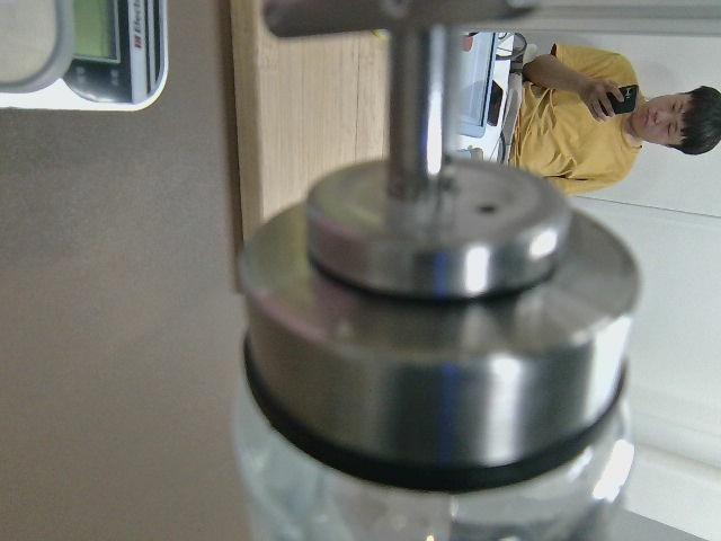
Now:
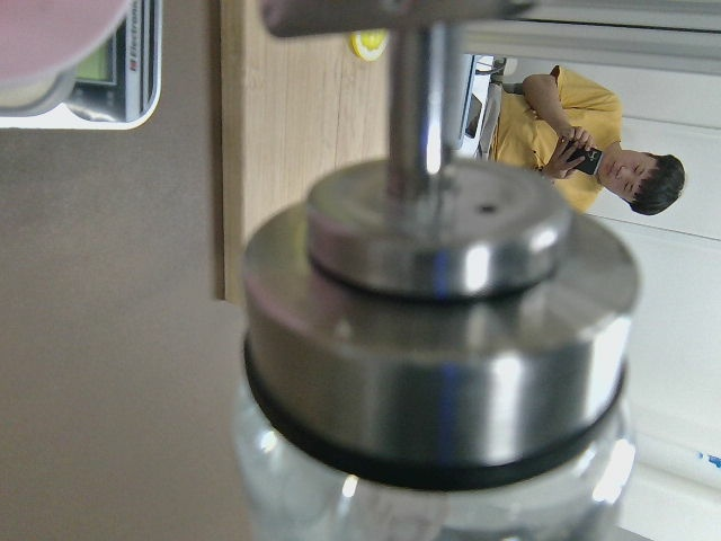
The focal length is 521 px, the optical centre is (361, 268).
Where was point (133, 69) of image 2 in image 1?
[138, 46]
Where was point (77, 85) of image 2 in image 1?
[76, 61]
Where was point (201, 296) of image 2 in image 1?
[220, 290]
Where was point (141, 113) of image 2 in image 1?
[148, 93]
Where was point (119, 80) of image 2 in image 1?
[124, 58]
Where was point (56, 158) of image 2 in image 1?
[62, 144]
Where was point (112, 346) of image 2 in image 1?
[129, 344]
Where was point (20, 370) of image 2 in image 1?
[33, 370]
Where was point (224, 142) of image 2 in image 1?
[239, 127]
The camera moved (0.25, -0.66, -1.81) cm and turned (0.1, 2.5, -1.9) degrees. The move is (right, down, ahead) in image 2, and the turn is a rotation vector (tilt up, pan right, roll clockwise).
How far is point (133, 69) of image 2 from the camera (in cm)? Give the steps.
Same point in image 1: (138, 46)
Lens distortion: small
With the camera's turn undone = (138, 46) rotated by (-0.1, -2.5, 1.9) degrees = (118, 35)
Shift in y = 35 − 69 = -34 px
Pixels from centre = 35 − 268 = -233 px
Depth = (focal length × move down − pixels from centre × move ahead) / shift = (521 × (-0.66) − (-233) × (-1.81)) / (-34) = (-343.86 − 421.73) / (-34) = -765.59 / (-34) = 22.5 cm
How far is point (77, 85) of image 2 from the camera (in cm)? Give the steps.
Same point in image 1: (76, 61)
Lens distortion: small
With the camera's turn undone = (76, 61) rotated by (-0.1, -2.5, 1.9) degrees = (53, 47)
Shift in y = 47 − 85 = -38 px
Pixels from centre = 47 − 268 = -221 px
Depth = (focal length × move down − pixels from centre × move ahead) / shift = (521 × (-0.66) − (-221) × (-1.81)) / (-38) = (-343.86 − 400.01) / (-38) = -743.87 / (-38) = 19.6 cm
